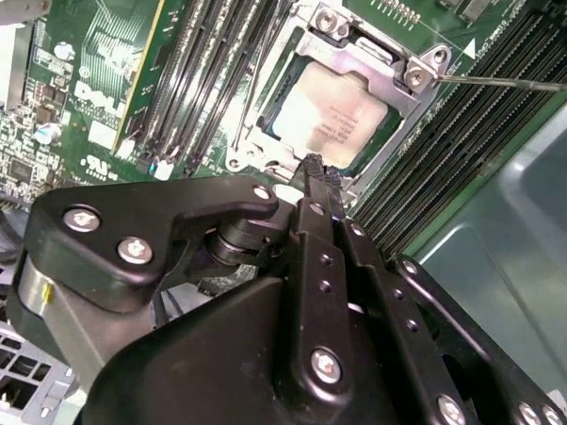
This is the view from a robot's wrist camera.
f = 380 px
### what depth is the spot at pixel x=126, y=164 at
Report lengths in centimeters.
The depth is 20.2 centimeters.

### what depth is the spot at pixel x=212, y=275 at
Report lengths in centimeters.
The depth is 10.6 centimeters.

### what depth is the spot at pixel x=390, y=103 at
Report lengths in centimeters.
The depth is 16.4 centimeters.

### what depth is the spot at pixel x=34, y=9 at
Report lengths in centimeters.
The depth is 13.4 centimeters.

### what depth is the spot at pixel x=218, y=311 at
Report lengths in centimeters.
The depth is 7.2 centimeters.

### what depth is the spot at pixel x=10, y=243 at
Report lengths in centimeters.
The depth is 22.9 centimeters.

